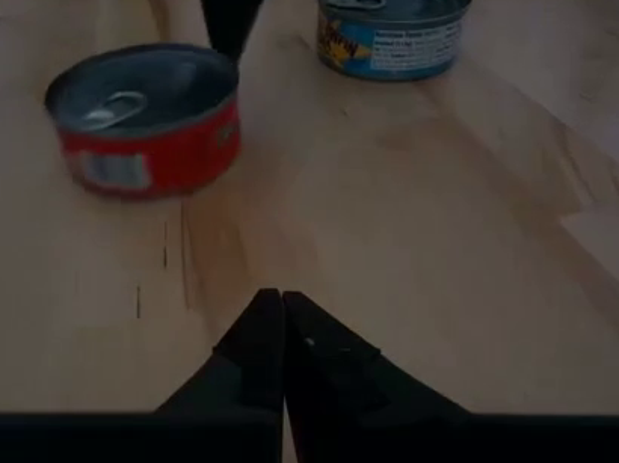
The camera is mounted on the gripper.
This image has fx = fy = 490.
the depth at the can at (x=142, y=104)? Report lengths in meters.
0.203 meters
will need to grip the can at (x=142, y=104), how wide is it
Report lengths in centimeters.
7.4 centimeters
